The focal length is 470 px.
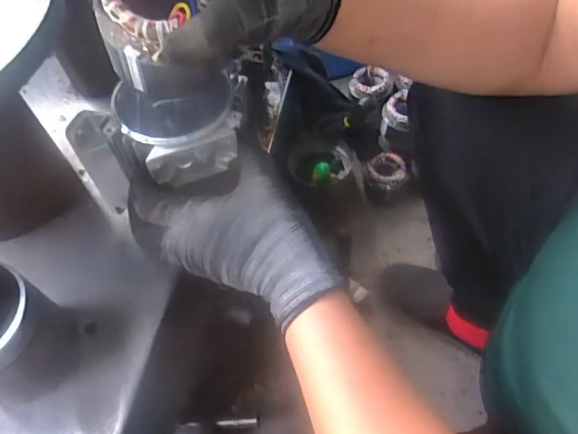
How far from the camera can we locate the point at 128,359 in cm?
40.6

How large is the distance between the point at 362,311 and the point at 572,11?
0.57 metres

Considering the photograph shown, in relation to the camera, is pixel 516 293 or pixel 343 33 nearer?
pixel 343 33

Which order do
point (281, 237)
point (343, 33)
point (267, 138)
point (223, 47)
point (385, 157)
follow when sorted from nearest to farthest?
point (223, 47)
point (281, 237)
point (343, 33)
point (267, 138)
point (385, 157)

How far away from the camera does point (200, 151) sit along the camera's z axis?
0.36 meters

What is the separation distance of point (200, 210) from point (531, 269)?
11.29 inches

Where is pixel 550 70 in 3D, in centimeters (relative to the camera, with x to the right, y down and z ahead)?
(21.9, -12.2, 40.5)

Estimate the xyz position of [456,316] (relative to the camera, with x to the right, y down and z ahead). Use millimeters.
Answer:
(263, 157, 742)

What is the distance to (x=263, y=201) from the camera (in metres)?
0.35

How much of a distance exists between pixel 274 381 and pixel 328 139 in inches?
17.22

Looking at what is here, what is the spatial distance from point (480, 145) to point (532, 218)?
9.2cm

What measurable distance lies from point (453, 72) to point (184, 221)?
263 mm

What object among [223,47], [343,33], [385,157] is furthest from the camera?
[385,157]

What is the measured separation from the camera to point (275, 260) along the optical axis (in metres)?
0.34

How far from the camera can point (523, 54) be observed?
15.60 inches

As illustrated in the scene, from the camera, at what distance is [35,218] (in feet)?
1.54

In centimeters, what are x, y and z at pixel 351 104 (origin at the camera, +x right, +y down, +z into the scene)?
(11.4, -20.5, 87.7)

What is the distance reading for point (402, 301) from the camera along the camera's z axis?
80.6cm

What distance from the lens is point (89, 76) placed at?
54.6 cm

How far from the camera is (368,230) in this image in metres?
0.95

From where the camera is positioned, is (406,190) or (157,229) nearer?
(157,229)

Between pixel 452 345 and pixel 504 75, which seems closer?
pixel 504 75

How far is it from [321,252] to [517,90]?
0.25 meters
